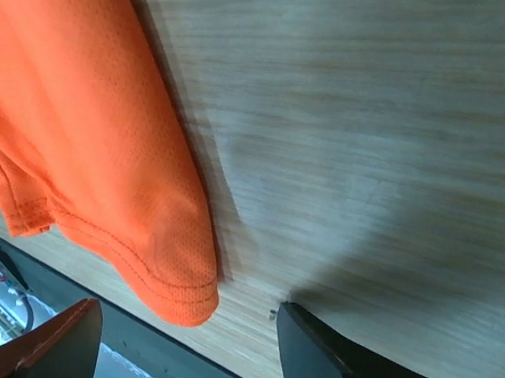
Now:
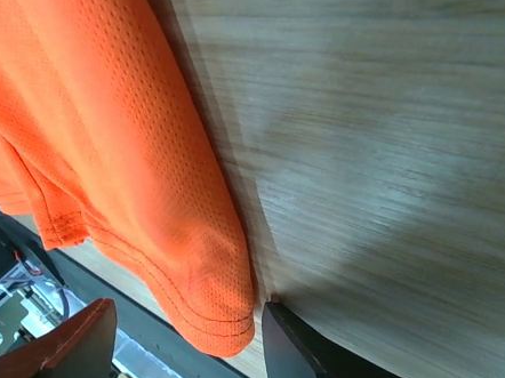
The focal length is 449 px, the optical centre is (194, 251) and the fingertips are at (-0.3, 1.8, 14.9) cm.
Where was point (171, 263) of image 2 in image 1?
[137, 236]
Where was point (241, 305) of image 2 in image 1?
[205, 270]
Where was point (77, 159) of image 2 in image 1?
[42, 139]
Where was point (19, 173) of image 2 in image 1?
out of view
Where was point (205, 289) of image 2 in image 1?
[170, 255]
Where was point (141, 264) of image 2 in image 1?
[107, 244]
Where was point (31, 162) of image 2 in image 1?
out of view
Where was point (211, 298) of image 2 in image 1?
[176, 264]
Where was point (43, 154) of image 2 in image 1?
[8, 136]
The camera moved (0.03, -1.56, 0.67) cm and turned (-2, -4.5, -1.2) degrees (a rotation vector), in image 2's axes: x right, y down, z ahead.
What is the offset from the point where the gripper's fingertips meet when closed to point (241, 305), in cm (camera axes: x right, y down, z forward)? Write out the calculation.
Same point in image 1: (205, 270)
Lens distortion: small
Corrected for the turn = (205, 270) rotated by (2, 4.5, 1.2) degrees = (240, 255)
Parallax in y = 255 - 305 = -50 px
Pixels from centre = 255 - 251 = 4 px
Depth = (focal length * move down - pixels from centre * move ahead) / parallax = (449 * (-1.56) - 4 * 0.67) / (-50) = (-700.44 - 2.68) / (-50) = -703.12 / (-50) = 14.1 cm
Right of the camera = (x - centre x) * depth / focal length = (241 - 194) * 14.1 / 449 = 1.5 cm
Down from the camera = (y - centre y) * depth / focal length = (305 - 251) * 14.1 / 449 = 1.7 cm
Offset = (right, down, depth) - fingertips = (1.5, 1.7, 14.1) - (-0.3, 1.8, 14.9) = (1.8, -0.1, -0.8) cm
Would closing now pinch that exact spot? yes
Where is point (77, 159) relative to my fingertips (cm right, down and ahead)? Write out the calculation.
Same point in image 1: (42, 139)
Lens distortion: small
Corrected for the turn = (42, 139) rotated by (2, 4.5, 1.2) degrees = (82, 122)
Parallax in y = 122 - 159 = -37 px
Pixels from centre = 122 - 251 = -129 px
Depth = (focal length * move down - pixels from centre * move ahead) / parallax = (449 * (-1.56) - (-129) * 0.67) / (-37) = (-700.44 - (-86.43)) / (-37) = -614.01 / (-37) = 16.6 cm
Right of the camera = (x - centre x) * depth / focal length = (77 - 194) * 16.6 / 449 = -4.3 cm
Down from the camera = (y - centre y) * depth / focal length = (159 - 251) * 16.6 / 449 = -3.4 cm
Offset = (right, down, depth) - fingertips = (-4.3, -3.4, 16.6) - (-0.3, 1.8, 14.9) = (-4.0, -5.2, 1.7) cm
Would closing now pinch that exact spot? no
